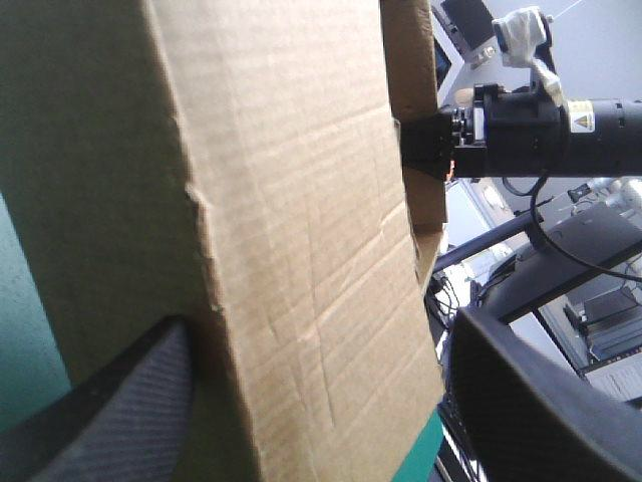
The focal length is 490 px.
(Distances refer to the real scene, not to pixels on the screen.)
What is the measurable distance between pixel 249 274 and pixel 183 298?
16mm

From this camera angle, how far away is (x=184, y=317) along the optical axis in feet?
0.372

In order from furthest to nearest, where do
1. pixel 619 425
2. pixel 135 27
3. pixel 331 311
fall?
pixel 331 311
pixel 135 27
pixel 619 425

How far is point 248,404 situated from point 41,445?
56 millimetres

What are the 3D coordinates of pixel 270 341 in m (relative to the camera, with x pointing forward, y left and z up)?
(0.124, 0.012, -0.031)

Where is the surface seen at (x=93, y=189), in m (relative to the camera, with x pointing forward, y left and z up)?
(0.120, 0.054, 0.006)

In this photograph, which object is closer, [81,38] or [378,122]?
[81,38]

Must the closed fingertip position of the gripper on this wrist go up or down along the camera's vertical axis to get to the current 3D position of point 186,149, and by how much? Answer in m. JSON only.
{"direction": "up", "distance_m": 0.046}

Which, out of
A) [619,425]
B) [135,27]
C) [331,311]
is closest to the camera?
[619,425]

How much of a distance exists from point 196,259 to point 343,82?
8.0cm

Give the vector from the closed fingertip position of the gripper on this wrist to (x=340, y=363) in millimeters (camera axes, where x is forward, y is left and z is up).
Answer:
(28, -5, -12)

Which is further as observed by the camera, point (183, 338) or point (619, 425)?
point (183, 338)

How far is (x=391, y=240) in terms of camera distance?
0.180m

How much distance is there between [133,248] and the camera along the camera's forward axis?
0.119 m

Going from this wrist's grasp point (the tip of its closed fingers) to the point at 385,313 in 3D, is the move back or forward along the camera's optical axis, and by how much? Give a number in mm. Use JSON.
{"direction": "forward", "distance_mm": 52}

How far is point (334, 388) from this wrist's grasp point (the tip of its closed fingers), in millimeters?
32

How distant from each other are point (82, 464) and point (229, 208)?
61 millimetres

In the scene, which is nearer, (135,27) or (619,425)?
(619,425)

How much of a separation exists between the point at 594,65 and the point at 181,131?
2.795 metres

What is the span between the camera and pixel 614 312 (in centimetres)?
254.0

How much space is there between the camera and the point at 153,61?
0.102 m

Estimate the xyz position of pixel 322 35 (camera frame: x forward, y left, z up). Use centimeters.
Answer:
(15.0, -0.2, 5.4)

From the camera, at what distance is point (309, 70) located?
5.66 inches

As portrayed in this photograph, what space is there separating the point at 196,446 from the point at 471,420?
0.225 ft

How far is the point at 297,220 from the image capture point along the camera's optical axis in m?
0.135

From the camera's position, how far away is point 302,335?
0.442ft

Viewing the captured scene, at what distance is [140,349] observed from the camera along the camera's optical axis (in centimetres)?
9.6
